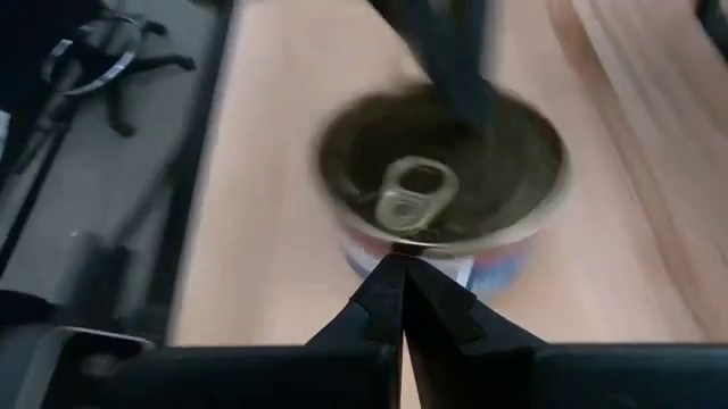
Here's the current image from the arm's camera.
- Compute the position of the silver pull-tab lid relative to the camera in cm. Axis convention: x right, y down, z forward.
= [1.5, -0.5, 12.1]
